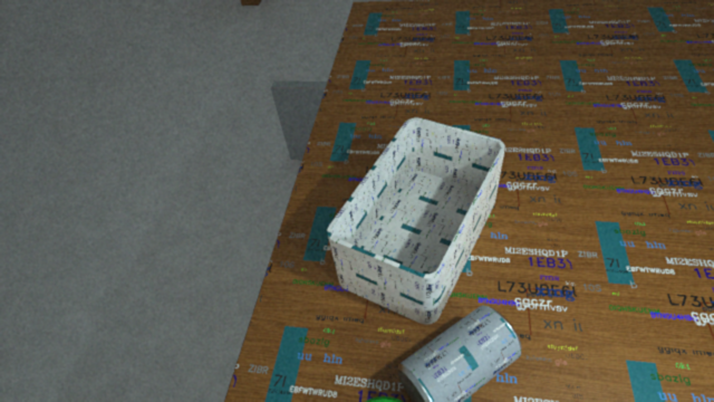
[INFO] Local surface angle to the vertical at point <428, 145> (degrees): 0 degrees
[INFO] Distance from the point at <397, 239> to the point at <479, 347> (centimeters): 20.9 centimeters
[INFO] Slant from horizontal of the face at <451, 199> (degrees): 0 degrees
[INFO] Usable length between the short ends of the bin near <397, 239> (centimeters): 22.6 centimeters
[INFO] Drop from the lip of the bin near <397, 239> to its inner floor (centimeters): 10.0 centimeters
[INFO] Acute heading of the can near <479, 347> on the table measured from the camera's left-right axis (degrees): 34 degrees
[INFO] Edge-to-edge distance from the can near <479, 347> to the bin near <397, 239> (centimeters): 2.9 centimeters
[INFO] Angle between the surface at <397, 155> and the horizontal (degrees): 90 degrees
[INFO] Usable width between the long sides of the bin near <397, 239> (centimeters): 13.2 centimeters
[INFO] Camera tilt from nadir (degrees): 42 degrees
